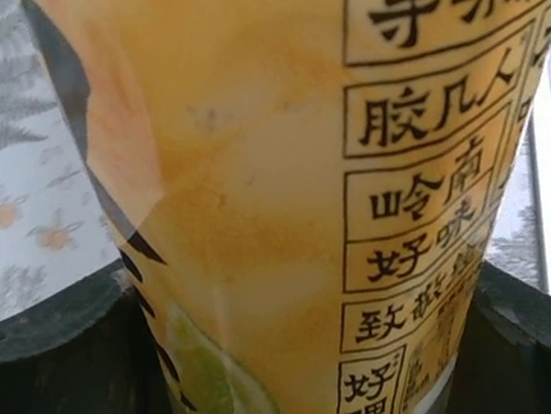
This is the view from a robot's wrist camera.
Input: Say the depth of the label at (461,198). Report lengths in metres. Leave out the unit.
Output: 0.06
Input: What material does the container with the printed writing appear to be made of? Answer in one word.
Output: Plastic
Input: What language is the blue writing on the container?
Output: The writing is black rather than blue, and it is in Chinese characters.
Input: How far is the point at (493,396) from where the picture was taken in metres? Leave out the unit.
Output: 0.08
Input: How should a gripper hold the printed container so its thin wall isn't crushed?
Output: Grip it gently and evenly
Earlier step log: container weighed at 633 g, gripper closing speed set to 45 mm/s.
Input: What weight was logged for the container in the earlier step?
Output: 633 g
